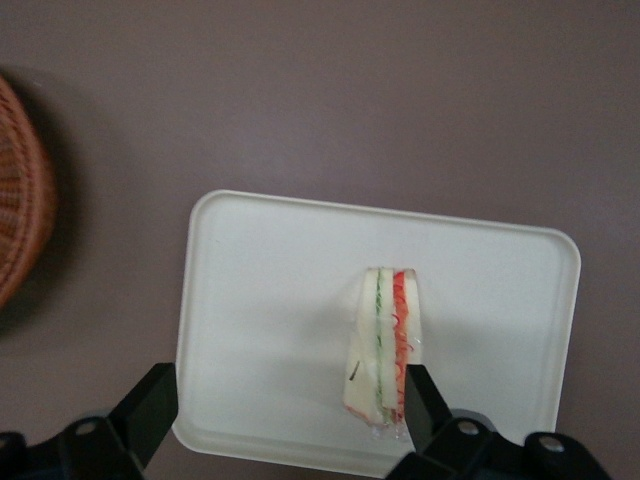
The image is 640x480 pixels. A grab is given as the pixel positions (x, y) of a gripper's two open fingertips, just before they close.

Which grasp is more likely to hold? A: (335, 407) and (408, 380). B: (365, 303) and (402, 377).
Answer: A

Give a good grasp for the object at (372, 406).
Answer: [[337, 349], [409, 358]]

